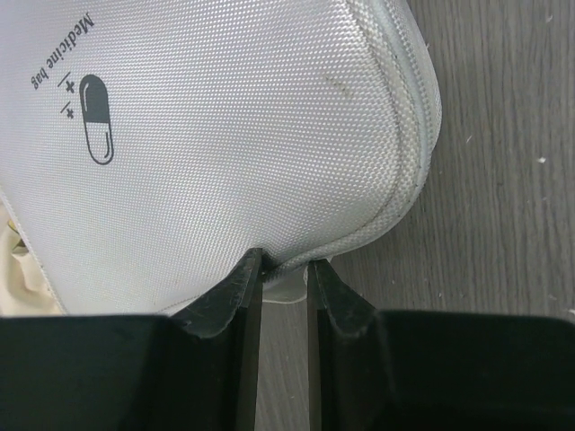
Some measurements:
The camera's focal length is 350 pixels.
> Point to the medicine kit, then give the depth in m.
(225, 135), 0.137 meters
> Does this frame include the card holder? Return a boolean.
False
